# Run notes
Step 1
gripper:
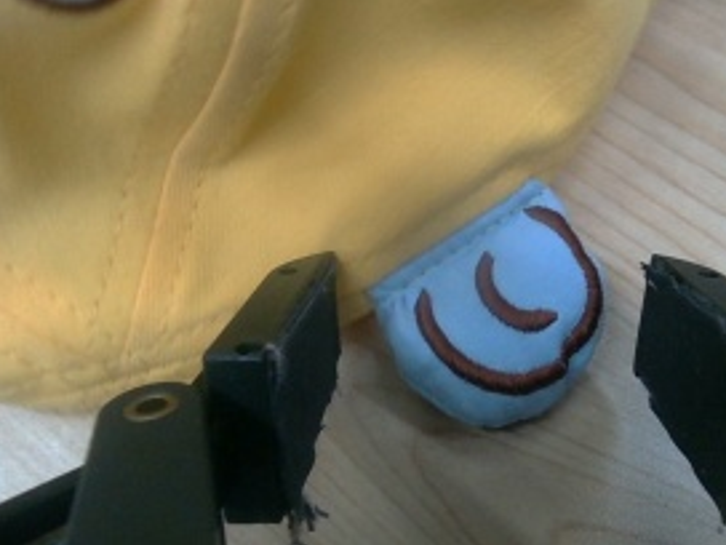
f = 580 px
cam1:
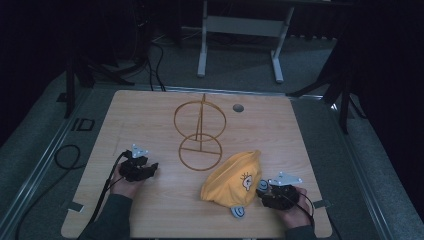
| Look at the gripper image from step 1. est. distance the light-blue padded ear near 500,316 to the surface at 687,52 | 10.7 centimeters |
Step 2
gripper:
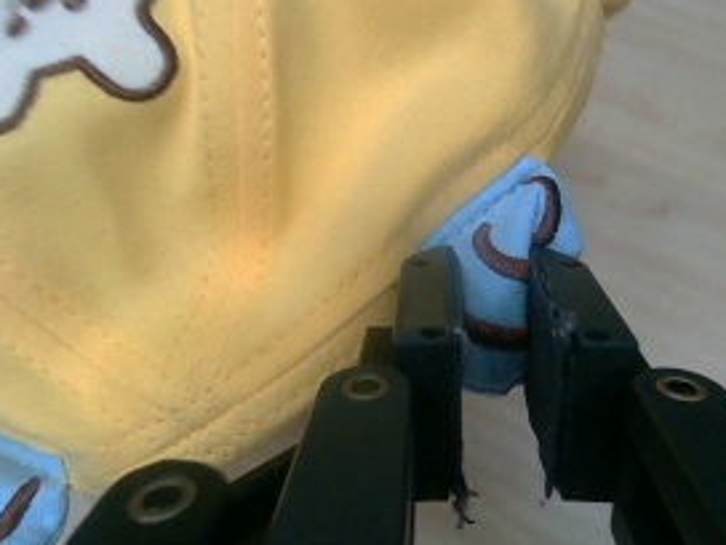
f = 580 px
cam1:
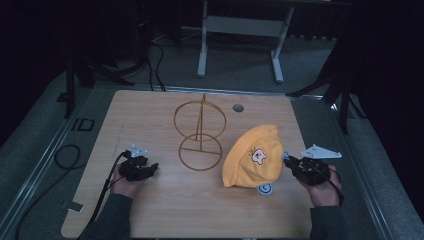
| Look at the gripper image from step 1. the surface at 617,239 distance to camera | 13.1 centimeters |
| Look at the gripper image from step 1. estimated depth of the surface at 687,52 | 15.4 centimeters |
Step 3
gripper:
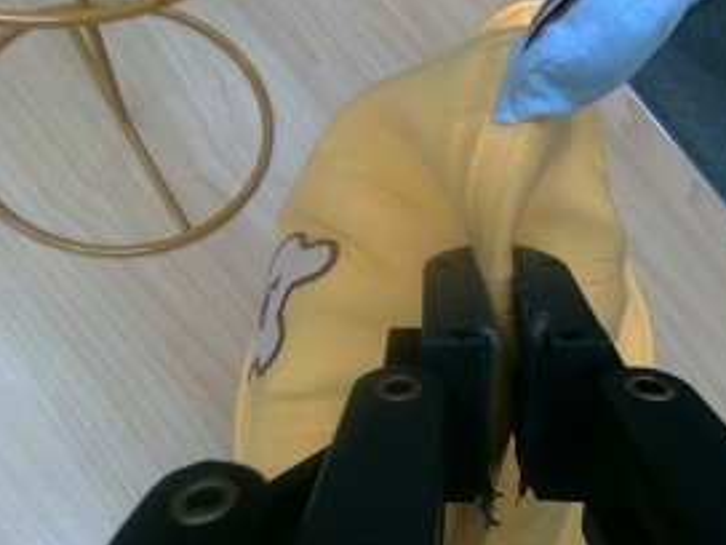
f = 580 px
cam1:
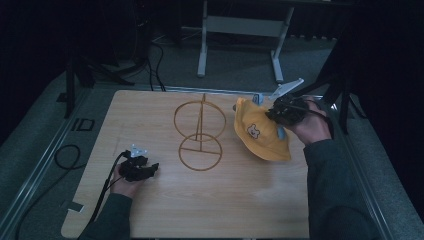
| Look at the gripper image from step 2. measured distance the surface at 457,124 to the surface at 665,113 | 25.0 centimeters |
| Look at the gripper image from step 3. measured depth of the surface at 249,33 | 37.7 centimeters |
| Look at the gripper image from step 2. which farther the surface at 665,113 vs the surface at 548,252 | the surface at 665,113 |
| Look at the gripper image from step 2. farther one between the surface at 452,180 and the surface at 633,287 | the surface at 633,287 |
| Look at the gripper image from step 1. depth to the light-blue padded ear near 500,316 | 10.8 centimeters |
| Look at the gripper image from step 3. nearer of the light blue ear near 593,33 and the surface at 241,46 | the light blue ear near 593,33 |
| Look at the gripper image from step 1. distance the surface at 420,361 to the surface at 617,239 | 6.0 centimeters |
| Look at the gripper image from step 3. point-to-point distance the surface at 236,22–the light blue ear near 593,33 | 33.0 centimeters |
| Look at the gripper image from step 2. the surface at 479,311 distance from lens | 10.1 centimeters |
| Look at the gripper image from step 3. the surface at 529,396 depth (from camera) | 7.9 centimeters |
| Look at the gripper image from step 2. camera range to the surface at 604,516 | 19.5 centimeters |
